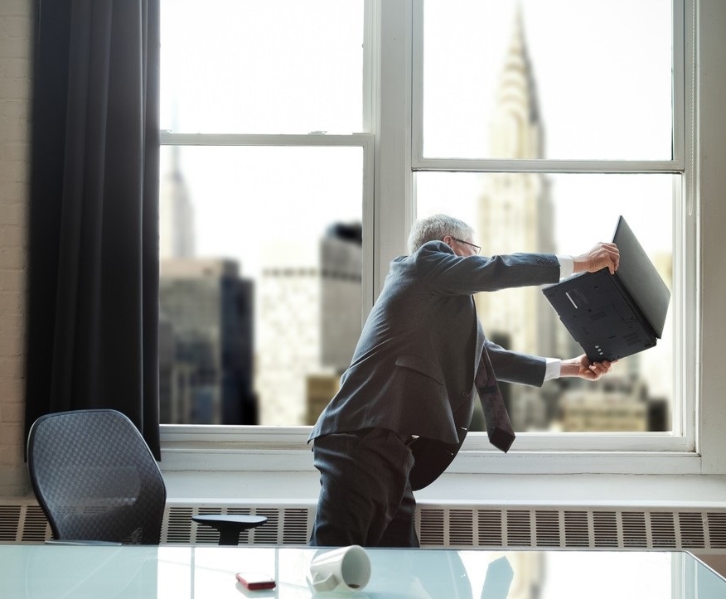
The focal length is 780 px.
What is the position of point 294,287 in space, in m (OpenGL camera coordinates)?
(-0.27, 0.05, -3.10)

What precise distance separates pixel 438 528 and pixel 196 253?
142 centimetres

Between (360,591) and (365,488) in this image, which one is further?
(365,488)

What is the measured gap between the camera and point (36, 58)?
283 cm

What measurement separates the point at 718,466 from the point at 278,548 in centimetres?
200

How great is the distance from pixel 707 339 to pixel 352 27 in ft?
6.08

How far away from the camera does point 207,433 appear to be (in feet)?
10.1

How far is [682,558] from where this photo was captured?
1.69 m

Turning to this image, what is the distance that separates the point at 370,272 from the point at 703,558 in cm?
154

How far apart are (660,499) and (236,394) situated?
5.32 feet

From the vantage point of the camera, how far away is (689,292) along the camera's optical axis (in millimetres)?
3011

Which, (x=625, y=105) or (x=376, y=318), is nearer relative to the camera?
(x=376, y=318)

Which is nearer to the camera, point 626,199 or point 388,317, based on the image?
point 388,317

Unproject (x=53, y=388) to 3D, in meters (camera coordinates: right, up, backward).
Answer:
(-1.09, -0.31, -2.73)

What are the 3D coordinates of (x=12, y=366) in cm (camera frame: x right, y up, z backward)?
(-126, -24, -279)

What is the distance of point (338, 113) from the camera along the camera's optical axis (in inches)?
123

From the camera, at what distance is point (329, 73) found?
3138 millimetres

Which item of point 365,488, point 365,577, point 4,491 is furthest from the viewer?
point 4,491

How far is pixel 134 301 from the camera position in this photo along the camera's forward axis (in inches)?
111

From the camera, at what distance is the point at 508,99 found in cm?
312

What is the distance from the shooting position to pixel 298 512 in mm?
2563

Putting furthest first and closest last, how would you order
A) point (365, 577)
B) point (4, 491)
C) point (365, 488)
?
point (4, 491) > point (365, 488) > point (365, 577)

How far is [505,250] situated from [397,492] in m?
1.25
